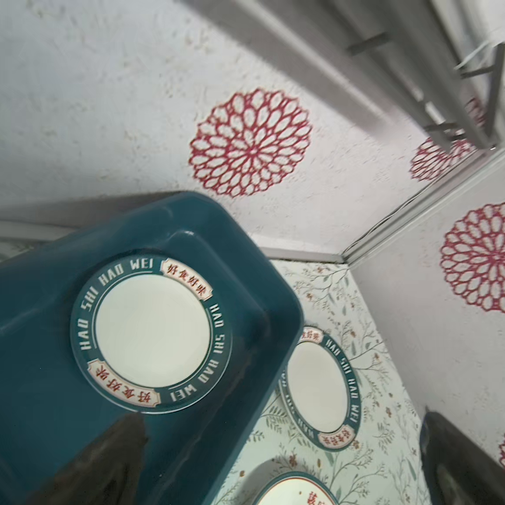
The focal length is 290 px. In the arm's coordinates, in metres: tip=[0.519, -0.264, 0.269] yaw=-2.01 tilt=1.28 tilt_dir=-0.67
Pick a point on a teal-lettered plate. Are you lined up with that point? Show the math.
Teal-lettered plate: at (319, 384)
Going straight down, the gripper lands at: (90, 504)
Offset right in the image ≈ 0.289 m
Offset up in the image ≈ 0.159 m
Image right, in the arm's axes = (cos(yaw), sin(yaw)) = (cos(-2.01), sin(-2.01)) = (-0.425, -0.905)
Image up, in the arm's axes = (-sin(yaw), cos(yaw)) = (0.905, -0.425)
Move = offset right × image right + offset up × image up = 0.289 × (-0.425, -0.905) + 0.159 × (0.905, -0.425) = (0.021, -0.329) m
Goal = tip + move = (0.519, -0.264) + (0.021, -0.329) = (0.540, -0.593) m
Distance to move = √(0.021² + (-0.329)²) = 0.330 m
Lined up (within 0.02 m)? 0.330 ≥ 0.02, so no
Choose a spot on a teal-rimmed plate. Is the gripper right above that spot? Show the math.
Teal-rimmed plate: at (295, 500)
Going straight down, the gripper lands at: (90, 504)
Offset right in the image ≈ 0.224 m
Offset up in the image ≈ 0.012 m
Image right, in the arm's axes = (cos(yaw), sin(yaw)) = (cos(-2.01), sin(-2.01)) = (-0.425, -0.905)
Image up, in the arm's axes = (-sin(yaw), cos(yaw)) = (0.905, -0.425)
Move = offset right × image right + offset up × image up = 0.224 × (-0.425, -0.905) + 0.012 × (0.905, -0.425) = (-0.084, -0.208) m
Goal = tip + move = (0.519, -0.264) + (-0.084, -0.208) = (0.435, -0.472) m
Distance to move = √((-0.084)² + (-0.208)²) = 0.224 m
Lined up (within 0.02 m)? 0.224 ≥ 0.02, so no
